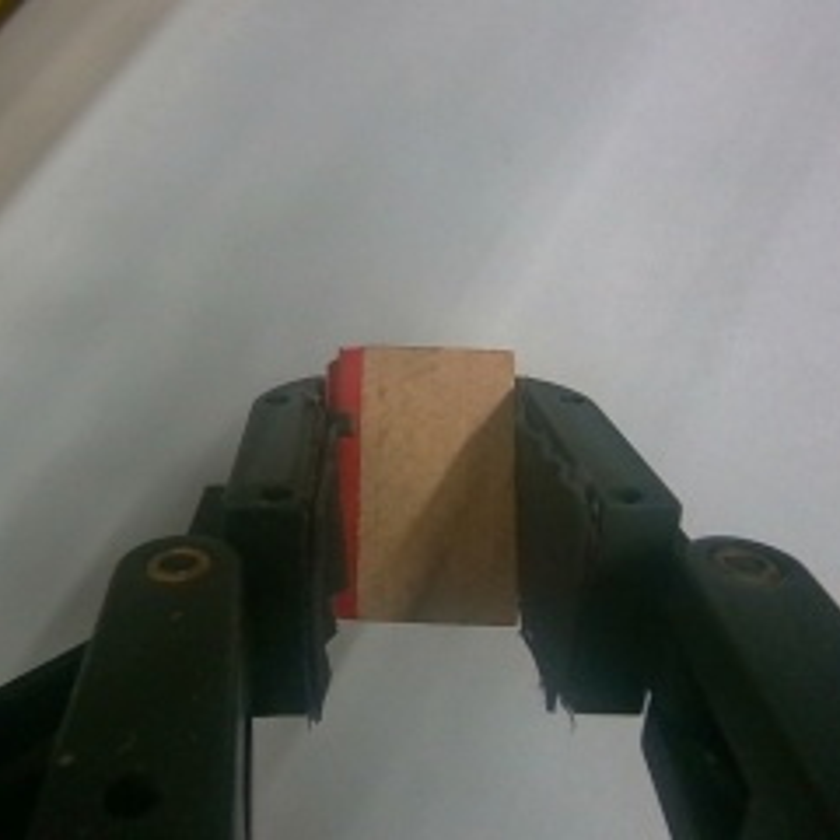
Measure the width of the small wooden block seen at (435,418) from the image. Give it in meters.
0.018 meters.
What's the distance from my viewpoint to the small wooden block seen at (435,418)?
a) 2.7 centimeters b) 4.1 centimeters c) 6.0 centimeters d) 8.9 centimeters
d) 8.9 centimeters
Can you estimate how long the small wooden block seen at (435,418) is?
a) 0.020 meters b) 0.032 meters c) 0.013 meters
b) 0.032 meters
